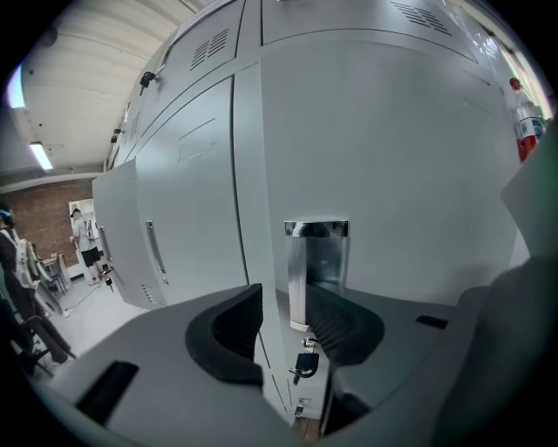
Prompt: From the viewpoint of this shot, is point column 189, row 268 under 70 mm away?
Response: nope

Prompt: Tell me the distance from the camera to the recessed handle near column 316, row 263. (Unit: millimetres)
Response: Estimated at 99 mm.

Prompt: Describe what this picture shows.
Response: A gripper with two fingers is held in front of a row of pale lockers or cabinets with handles and keys, with people in the room off to the left.

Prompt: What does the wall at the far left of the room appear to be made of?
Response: Brick

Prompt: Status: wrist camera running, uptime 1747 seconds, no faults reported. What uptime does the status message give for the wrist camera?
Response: 1747 seconds

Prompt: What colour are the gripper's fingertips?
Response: The gripper's fingertips are black.

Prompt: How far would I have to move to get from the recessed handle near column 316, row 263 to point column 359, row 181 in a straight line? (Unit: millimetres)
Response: I get 67 mm.

